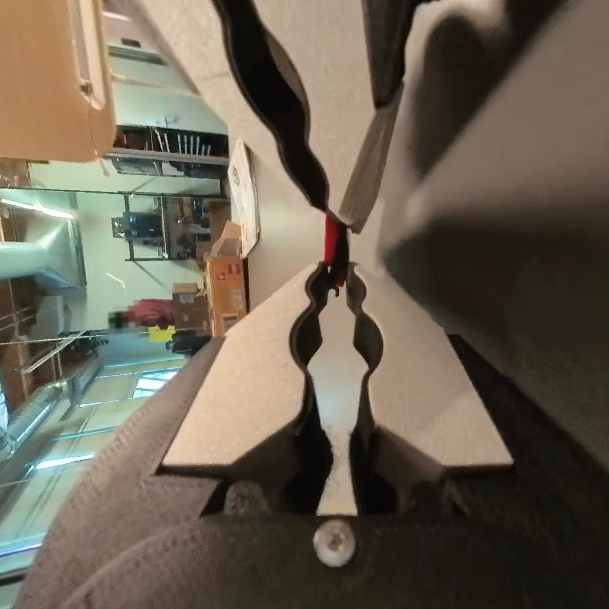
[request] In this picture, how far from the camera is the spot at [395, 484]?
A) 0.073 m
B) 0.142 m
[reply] A
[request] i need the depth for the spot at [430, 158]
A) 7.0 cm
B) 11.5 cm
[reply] B
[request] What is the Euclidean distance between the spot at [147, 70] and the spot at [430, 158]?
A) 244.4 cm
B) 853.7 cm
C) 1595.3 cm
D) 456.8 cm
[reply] D
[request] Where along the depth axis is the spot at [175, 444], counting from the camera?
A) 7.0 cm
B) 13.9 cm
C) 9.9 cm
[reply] A
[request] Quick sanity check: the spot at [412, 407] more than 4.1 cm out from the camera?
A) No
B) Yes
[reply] B
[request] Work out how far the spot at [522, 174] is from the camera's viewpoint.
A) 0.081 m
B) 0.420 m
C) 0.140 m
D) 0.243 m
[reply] A
